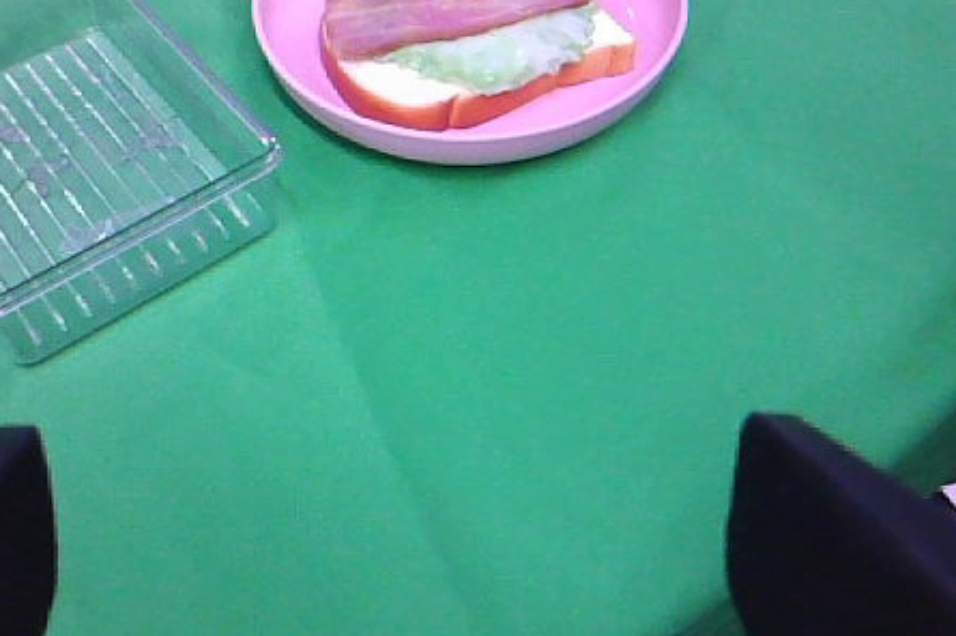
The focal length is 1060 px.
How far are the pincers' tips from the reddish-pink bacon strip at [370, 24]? roughly 40.6 cm
